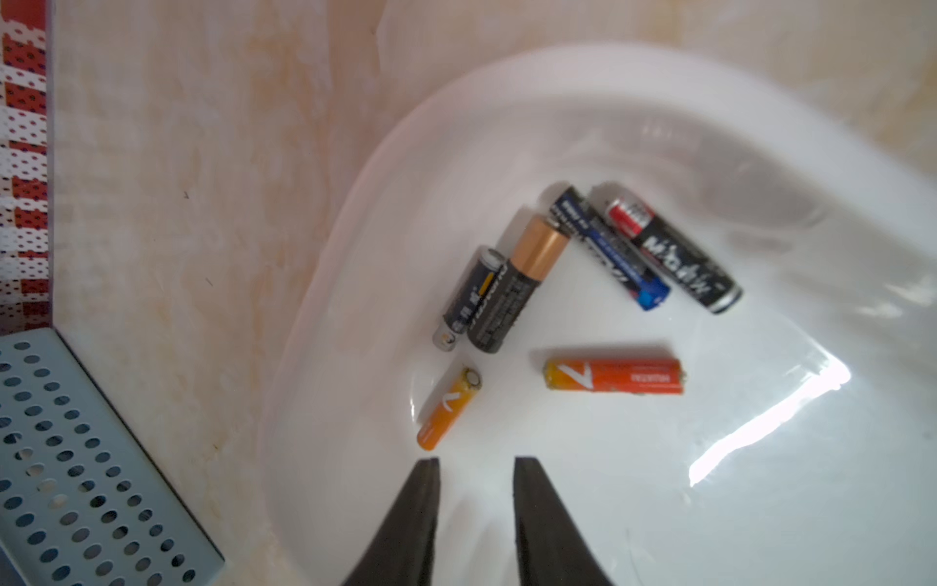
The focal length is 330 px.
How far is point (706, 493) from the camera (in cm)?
11.1
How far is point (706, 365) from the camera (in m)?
0.101
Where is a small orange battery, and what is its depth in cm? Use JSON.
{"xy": [655, 377], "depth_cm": 10.1}
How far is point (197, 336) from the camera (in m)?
0.212
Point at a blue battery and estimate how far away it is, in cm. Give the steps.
Location: (583, 222)
Edges: (558, 198), (661, 301)
Span in the image = sqrt((661 - 558)^2 + (301 - 198)^2) = 146 px
Physical span: about 4.1 cm
Distance from the camera = focal length * physical span / span in the image = 330 * 4.1 / 146 = 9.3 cm
